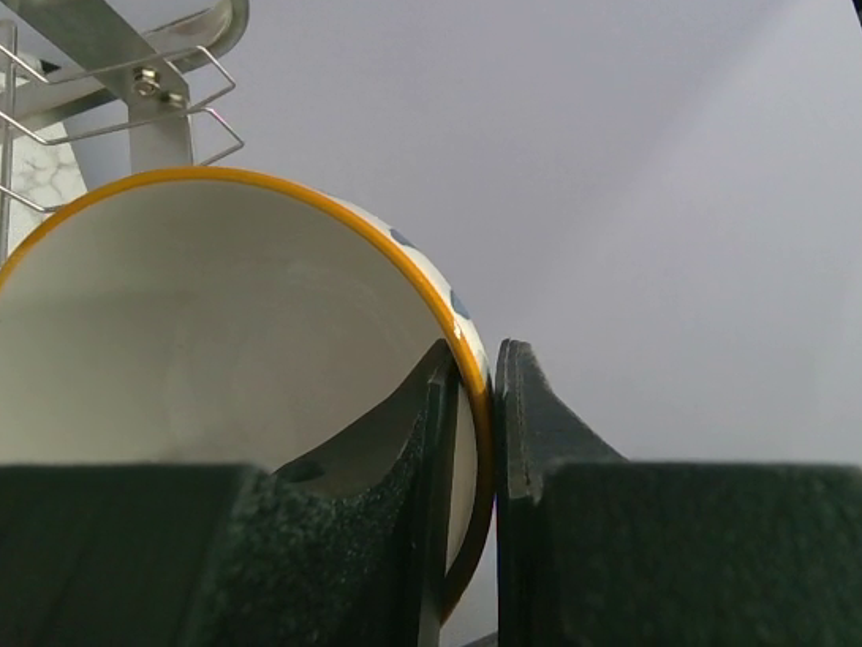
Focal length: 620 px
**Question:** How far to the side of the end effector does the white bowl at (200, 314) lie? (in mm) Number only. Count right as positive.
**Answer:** -72

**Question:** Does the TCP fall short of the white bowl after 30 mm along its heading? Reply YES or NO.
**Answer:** NO

